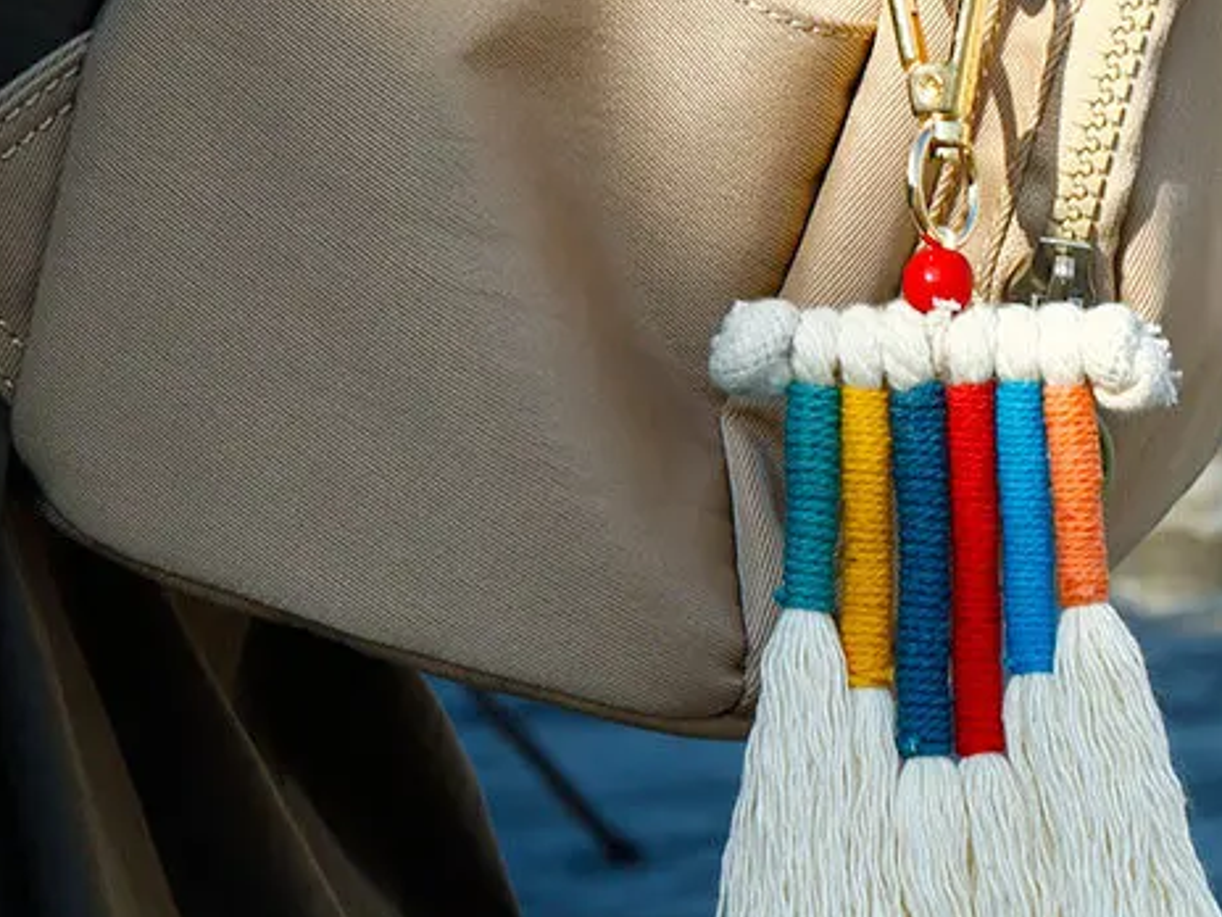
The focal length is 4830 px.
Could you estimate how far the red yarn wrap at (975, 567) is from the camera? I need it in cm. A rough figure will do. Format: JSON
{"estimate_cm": 59}
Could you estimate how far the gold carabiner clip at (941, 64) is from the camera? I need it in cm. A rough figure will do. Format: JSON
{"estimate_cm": 58}
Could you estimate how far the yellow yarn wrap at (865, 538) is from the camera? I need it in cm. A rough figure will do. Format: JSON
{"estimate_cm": 59}
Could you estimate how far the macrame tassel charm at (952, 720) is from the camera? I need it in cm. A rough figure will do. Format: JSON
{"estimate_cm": 59}
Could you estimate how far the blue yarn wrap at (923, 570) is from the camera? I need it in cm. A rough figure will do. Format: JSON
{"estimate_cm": 59}
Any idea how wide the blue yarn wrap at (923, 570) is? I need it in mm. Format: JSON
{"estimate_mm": 6}
